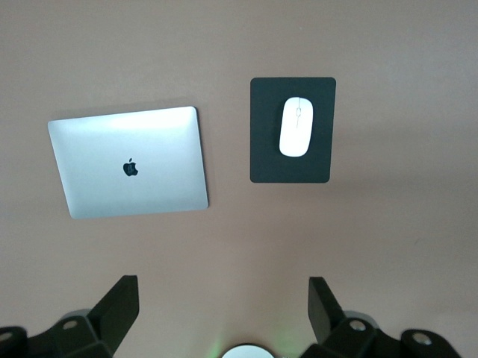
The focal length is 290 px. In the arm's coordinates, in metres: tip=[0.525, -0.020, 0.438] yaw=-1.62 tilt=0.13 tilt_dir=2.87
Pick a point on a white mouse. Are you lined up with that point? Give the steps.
White mouse: at (297, 115)
Going straight down, the gripper lands at: (242, 166)
Error right in the image ≈ 0.106 m
Error up in the image ≈ 0.099 m
Image right, in the arm's axes = (cos(yaw), sin(yaw)) = (cos(-1.62), sin(-1.62)) = (-0.049, -0.999)
Image up, in the arm's axes = (-sin(yaw), cos(yaw)) = (0.999, -0.049)
Move = error right × image right + error up × image up = 0.106 × (-0.049, -0.999) + 0.099 × (0.999, -0.049) = (0.094, -0.111) m
Target = tip + move = (0.525, -0.020) + (0.094, -0.111) = (0.619, -0.131) m
Distance to move = √(0.094² + (-0.111)²) = 0.145 m
Lined up (within 0.02 m)? 0.145 ≥ 0.02, so no
